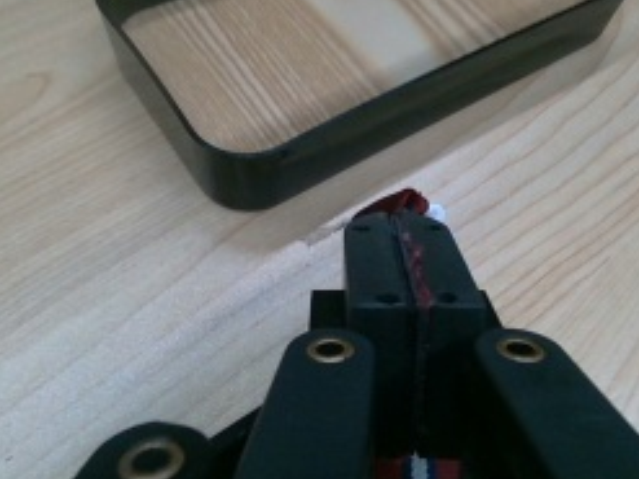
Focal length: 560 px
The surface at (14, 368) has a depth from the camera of 155 mm.
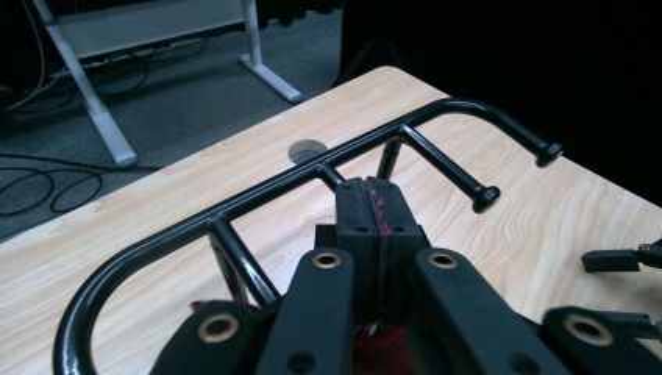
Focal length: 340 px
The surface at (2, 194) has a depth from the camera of 1104 mm.
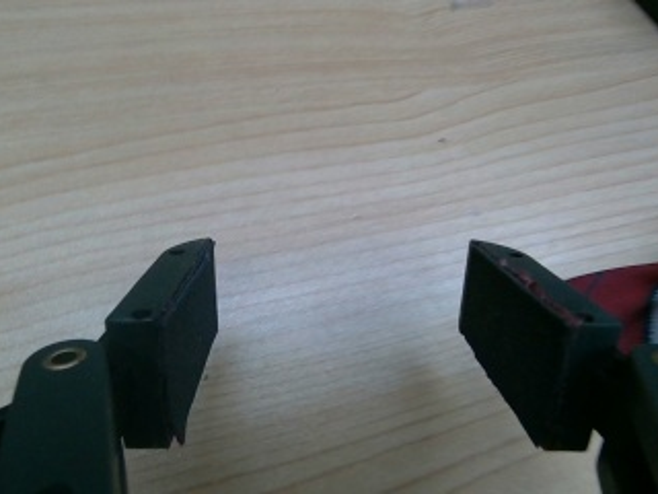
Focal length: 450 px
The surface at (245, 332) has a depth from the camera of 117 mm.
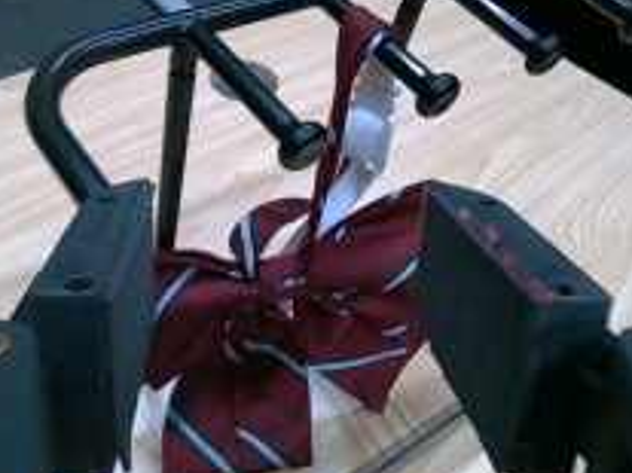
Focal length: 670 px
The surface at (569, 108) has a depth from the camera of 515 mm.
